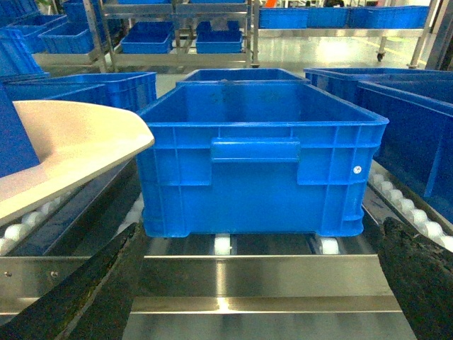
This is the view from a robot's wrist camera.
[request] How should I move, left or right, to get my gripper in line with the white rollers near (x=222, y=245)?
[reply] left
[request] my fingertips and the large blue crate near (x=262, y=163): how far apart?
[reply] 24.9cm
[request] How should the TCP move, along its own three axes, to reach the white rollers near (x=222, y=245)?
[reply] left: 2.5cm; down: 21.1cm; forward: 21.7cm
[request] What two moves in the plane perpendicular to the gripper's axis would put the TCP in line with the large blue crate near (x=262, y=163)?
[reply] right: 2.4cm; down: 9.0cm
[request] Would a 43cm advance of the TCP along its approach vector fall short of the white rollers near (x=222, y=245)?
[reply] no
